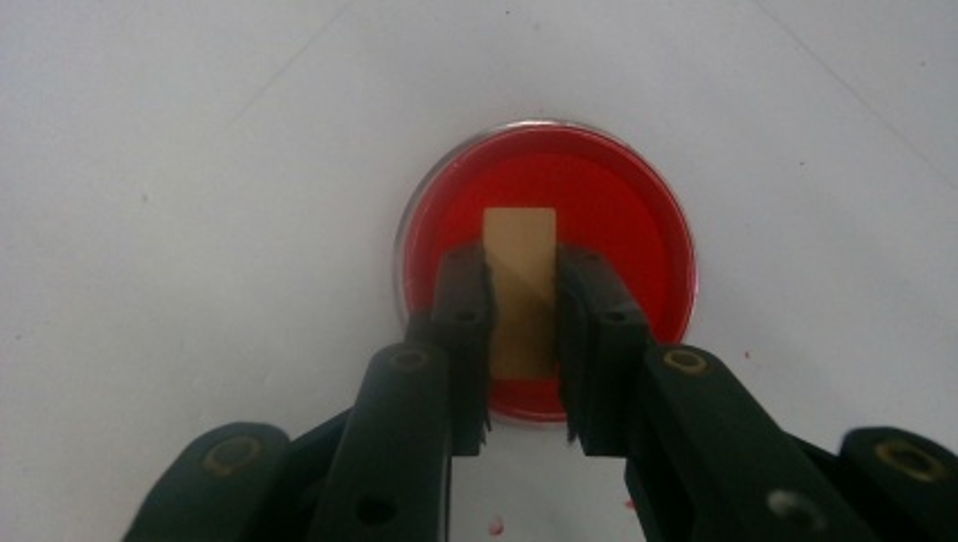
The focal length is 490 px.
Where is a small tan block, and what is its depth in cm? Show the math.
Pixel: (520, 281)
Edge pixels: (519, 208), (519, 380)
Span in pixels = 380 − 208 = 172 px
Actual span ≈ 3.4 cm
Depth = focal length × actual span / span in pixels = 490 × 3.4 / 172 = 9.7 cm
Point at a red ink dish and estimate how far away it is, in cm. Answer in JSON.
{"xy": [631, 213], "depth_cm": 13.1}
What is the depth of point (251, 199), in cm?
13.1
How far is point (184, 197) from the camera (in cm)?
12.9
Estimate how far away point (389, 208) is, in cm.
13.6
